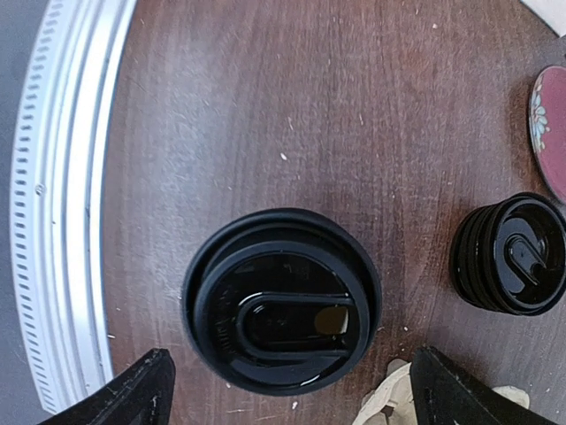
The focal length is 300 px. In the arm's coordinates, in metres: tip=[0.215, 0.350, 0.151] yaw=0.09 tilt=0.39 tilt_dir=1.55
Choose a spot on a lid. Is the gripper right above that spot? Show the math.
Lid: at (281, 294)
Spot straight below the gripper: (290, 348)
Offset right in the image ≈ -0.003 m
Offset up in the image ≈ 0.022 m
Image right, in the arm's axes = (cos(yaw), sin(yaw)) = (cos(0.09), sin(0.09)) = (0.996, 0.090)
Image up, in the arm's axes = (-sin(yaw), cos(yaw)) = (-0.090, 0.996)
Move = offset right × image right + offset up × image up = -0.003 × (0.996, 0.090) + 0.022 × (-0.090, 0.996) = (-0.005, 0.022) m
Goal = tip + move = (0.215, 0.350) + (-0.005, 0.022) = (0.210, 0.372) m
Length of the move = √((-0.005)² + 0.022²) = 0.023 m
Lined up (within 0.02 m)? 0.023 ≥ 0.02, so no
